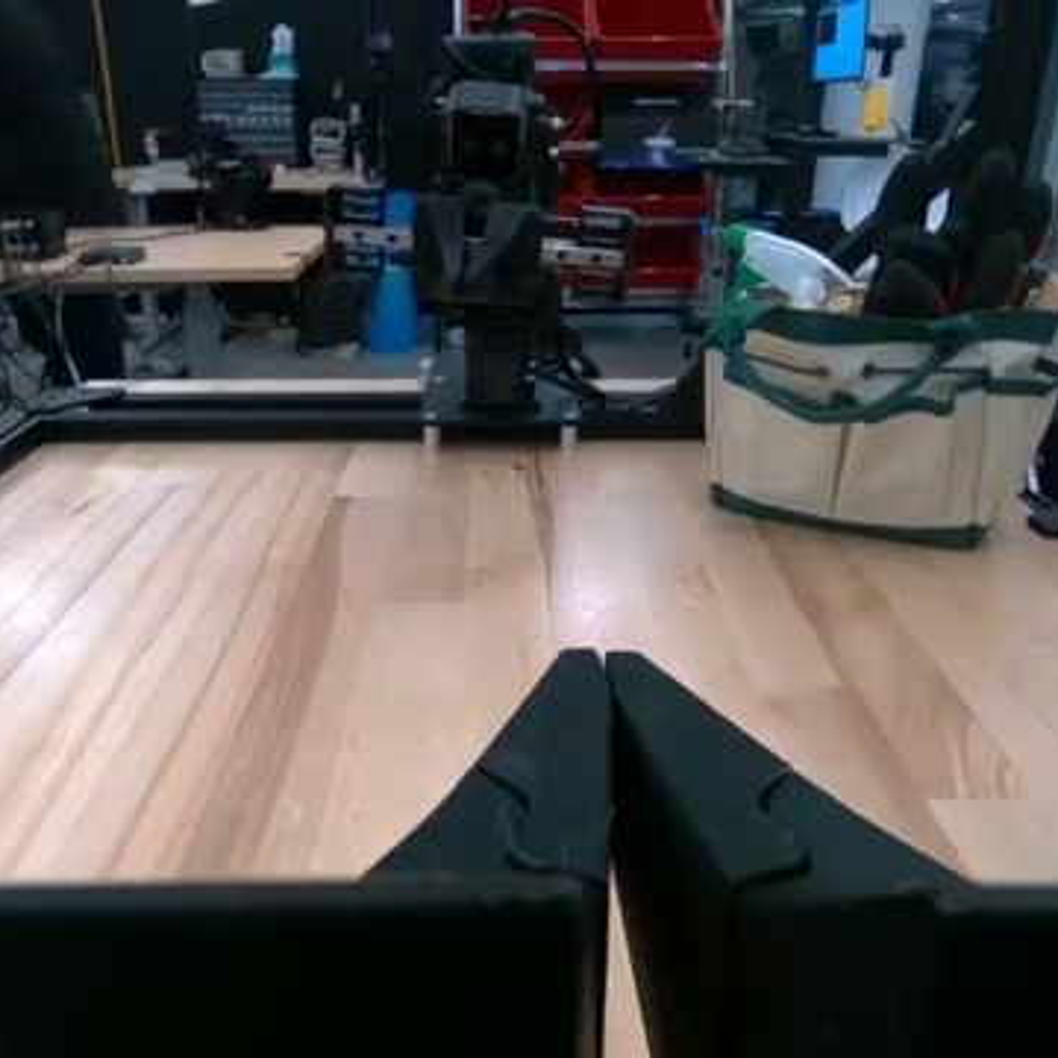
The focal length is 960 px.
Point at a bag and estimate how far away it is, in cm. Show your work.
Pixel: (880, 415)
Opposite edges: (708, 422), (1043, 430)
Apparent span = √((1043 - 708)² + (430 - 422)²) = 335 px
Real span ≈ 19.4 cm
Distance from the camera = focal length · real span / apparent span = 960 · 19.4 / 335 = 55.6 cm
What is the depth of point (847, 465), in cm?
56.2
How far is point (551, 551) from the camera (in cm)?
57.2
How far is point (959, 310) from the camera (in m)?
0.528
